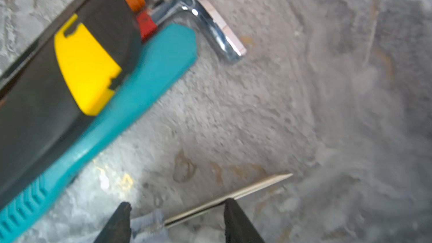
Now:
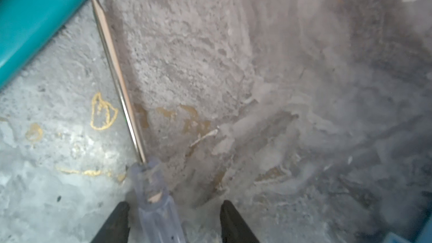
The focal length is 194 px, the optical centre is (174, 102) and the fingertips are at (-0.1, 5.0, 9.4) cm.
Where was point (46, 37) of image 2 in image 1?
[148, 107]
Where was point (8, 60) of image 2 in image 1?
[121, 126]
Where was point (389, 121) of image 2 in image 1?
out of view
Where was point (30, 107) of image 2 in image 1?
[124, 160]
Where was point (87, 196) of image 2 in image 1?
out of view
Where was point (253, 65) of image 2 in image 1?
[315, 132]
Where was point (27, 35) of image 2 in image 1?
[137, 108]
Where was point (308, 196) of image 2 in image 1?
out of view
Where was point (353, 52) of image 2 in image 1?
[408, 124]
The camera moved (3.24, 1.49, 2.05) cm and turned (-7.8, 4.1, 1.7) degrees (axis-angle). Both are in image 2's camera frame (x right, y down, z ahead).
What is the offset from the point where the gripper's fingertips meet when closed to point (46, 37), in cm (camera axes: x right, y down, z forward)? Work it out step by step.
In image 1: (148, 107)
Lens distortion: small
With the camera's turn undone = (148, 107) rotated by (7.8, -4.1, -1.7) degrees = (133, 81)
Shift in x = 133 - 46 = 87 px
Pixels from centre = 133 - 174 = -41 px
Depth = (focal length × move right - pixels from centre × move ahead) / shift = (194 × 3.24 - (-41) × 2.05) / 87 = (628.56 - (-84.05)) / 87 = 712.61 / 87 = 8.2 cm
Right of the camera = (x - centre x) × depth / focal length = (46 - 174) × 8.2 / 194 = -5.4 cm
Down from the camera = (y - centre y) × depth / focal length = (37 - 102) × 8.2 / 194 = -2.7 cm
Offset = (right, down, depth) - fingertips = (-5.4, -2.7, 8.2) - (-0.1, 5.0, 9.4) = (-5.3, -7.7, -1.2) cm
Would closing now pinch that exact spot? no
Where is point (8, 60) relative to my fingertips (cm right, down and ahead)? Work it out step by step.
In image 1: (121, 126)
Lens distortion: small
With the camera's turn undone = (121, 126) rotated by (7.8, -4.1, -1.7) degrees = (107, 101)
Shift in x = 107 - 8 = 99 px
Pixels from centre = 107 - 174 = -67 px
Depth = (focal length × move right - pixels from centre × move ahead) / shift = (194 × 3.24 - (-67) × 2.05) / 99 = (628.56 - (-137.35)) / 99 = 765.91 / 99 = 7.7 cm
Right of the camera = (x - centre x) × depth / focal length = (8 - 174) × 7.7 / 194 = -6.6 cm
Down from the camera = (y - centre y) × depth / focal length = (60 - 102) × 7.7 / 194 = -1.7 cm
Offset = (right, down, depth) - fingertips = (-6.6, -1.7, 7.7) - (-0.1, 5.0, 9.4) = (-6.5, -6.7, -1.7) cm
Would closing now pinch that exact spot? no
